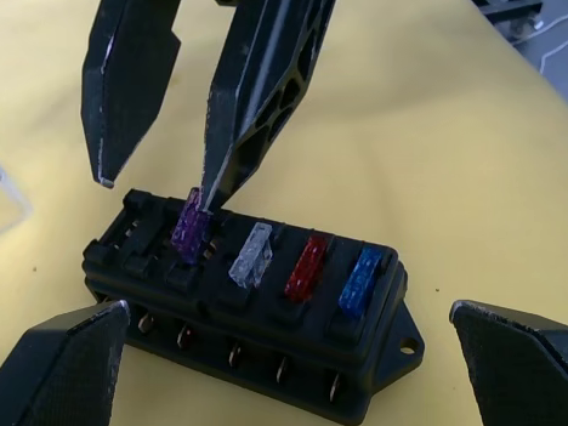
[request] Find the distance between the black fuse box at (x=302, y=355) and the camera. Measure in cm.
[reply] 13 cm
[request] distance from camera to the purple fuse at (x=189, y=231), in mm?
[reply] 140 mm
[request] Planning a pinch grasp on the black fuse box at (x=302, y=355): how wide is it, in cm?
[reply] 5 cm
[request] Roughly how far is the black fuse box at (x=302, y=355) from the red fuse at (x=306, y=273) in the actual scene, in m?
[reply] 0.02 m
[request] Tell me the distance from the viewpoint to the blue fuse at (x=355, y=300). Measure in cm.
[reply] 12 cm
